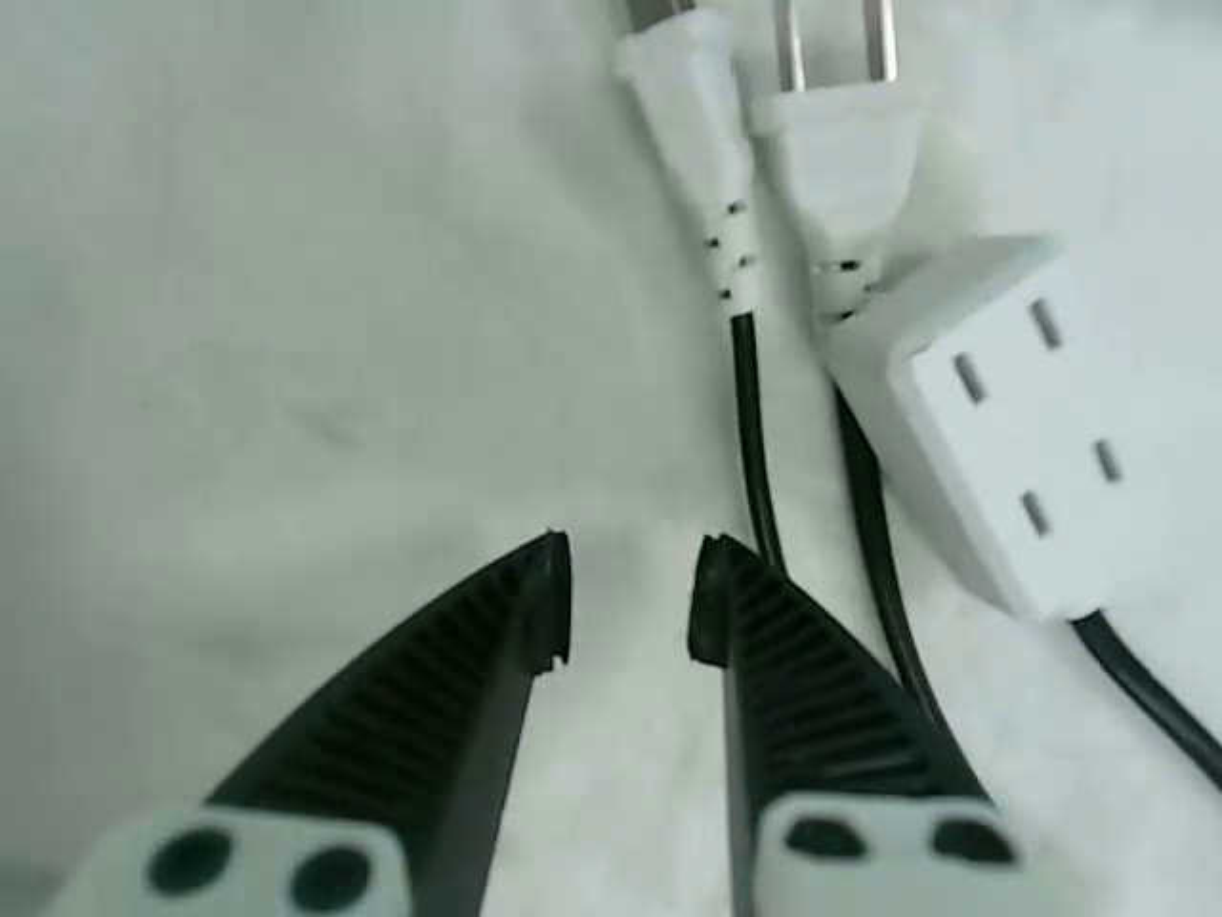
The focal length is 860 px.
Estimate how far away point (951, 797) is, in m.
0.080
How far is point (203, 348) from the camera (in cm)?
13.1
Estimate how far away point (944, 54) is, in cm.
12.7
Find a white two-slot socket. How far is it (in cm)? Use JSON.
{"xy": [965, 371], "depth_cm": 10.8}
